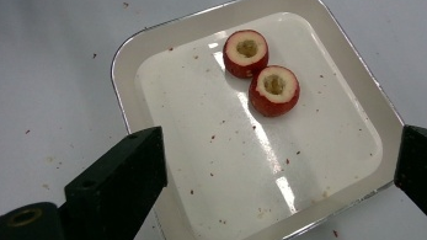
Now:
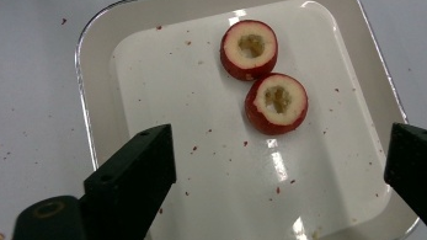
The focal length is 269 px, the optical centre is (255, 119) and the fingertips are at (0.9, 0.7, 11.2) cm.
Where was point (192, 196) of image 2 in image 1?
[216, 176]
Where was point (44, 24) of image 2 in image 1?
[78, 59]
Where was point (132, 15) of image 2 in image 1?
[149, 41]
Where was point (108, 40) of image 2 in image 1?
[132, 63]
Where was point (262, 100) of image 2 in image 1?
[262, 86]
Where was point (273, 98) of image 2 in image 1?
[270, 87]
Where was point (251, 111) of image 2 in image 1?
[255, 97]
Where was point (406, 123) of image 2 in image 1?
[381, 90]
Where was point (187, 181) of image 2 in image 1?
[210, 165]
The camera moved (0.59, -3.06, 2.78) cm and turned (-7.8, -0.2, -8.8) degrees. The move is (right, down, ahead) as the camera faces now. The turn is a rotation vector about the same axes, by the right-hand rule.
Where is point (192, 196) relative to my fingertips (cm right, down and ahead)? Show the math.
Same point in image 1: (216, 176)
Lens distortion: small
Without the rotation = (216, 176) rotated by (7.8, 0.2, 8.8) degrees = (212, 132)
Disparity in y = 132 - 196 = -64 px
Pixels from centre = 132 - 119 = 13 px
Depth = (focal length * move down - pixels from centre * move ahead) / disparity = (269 * (-3.06) - 13 * 2.78) / (-64) = (-823.14 - 36.14) / (-64) = -859.28 / (-64) = 13.4 cm
Right of the camera = (x - centre x) * depth / focal length = (192 - 255) * 13.4 / 269 = -3.1 cm
Down from the camera = (y - centre y) * depth / focal length = (196 - 119) * 13.4 / 269 = 3.8 cm
Offset = (right, down, depth) - fingertips = (-3.1, 3.8, 13.4) - (0.9, 0.7, 11.2) = (-4.0, 3.1, 2.2) cm
Between the fingers? no
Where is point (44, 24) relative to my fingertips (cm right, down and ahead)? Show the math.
Same point in image 1: (78, 59)
Lens distortion: small
Without the rotation = (78, 59) rotated by (7.8, 0.2, 8.8) degrees = (85, -9)
Disparity in x = 85 - 44 = 41 px
Pixels from centre = 85 - 255 = -170 px
Depth = (focal length * move right - pixels from centre * move ahead) / disparity = (269 * 0.59 - (-170) * 2.78) / 41 = (158.71 - (-472.6)) / 41 = 631.31 / 41 = 15.4 cm
Right of the camera = (x - centre x) * depth / focal length = (44 - 255) * 15.4 / 269 = -12.1 cm
Down from the camera = (y - centre y) * depth / focal length = (24 - 119) * 15.4 / 269 = -5.4 cm
Offset = (right, down, depth) - fingertips = (-12.1, -5.4, 15.4) - (0.9, 0.7, 11.2) = (-13.0, -6.1, 4.2) cm
Between the fingers? no
